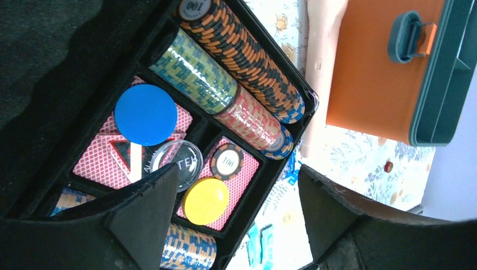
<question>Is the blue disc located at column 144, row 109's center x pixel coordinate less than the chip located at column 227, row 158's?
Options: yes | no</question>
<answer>yes</answer>
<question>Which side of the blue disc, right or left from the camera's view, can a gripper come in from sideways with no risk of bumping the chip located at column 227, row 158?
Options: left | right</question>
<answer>left</answer>
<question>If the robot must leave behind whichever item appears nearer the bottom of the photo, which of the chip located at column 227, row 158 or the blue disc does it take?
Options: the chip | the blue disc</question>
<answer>the blue disc</answer>
